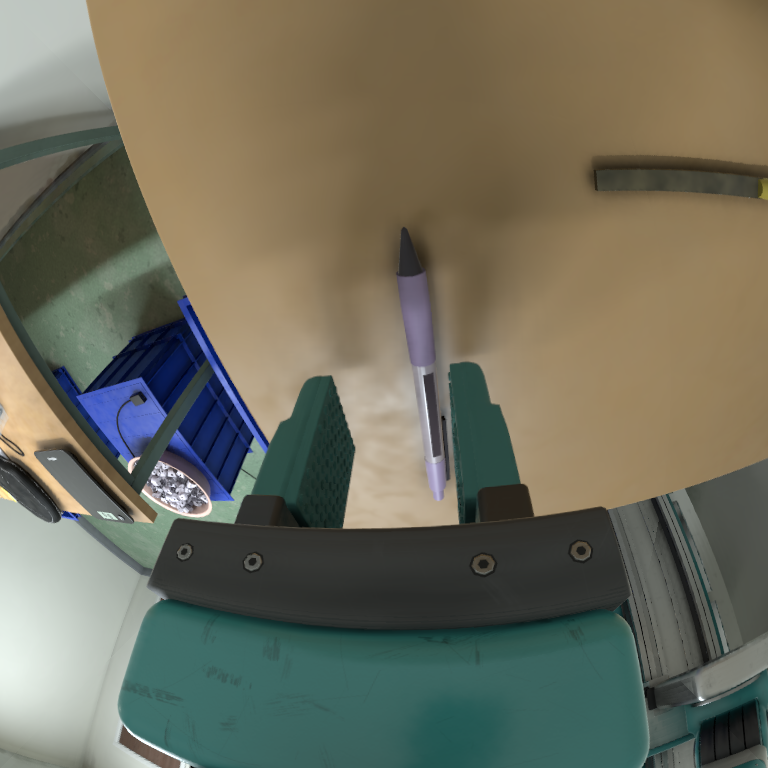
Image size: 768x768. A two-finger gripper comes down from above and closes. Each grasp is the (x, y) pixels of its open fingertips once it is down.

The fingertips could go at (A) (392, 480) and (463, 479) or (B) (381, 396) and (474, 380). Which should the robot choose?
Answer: B

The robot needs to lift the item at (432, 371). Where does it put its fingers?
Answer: [[389, 397], [465, 390]]

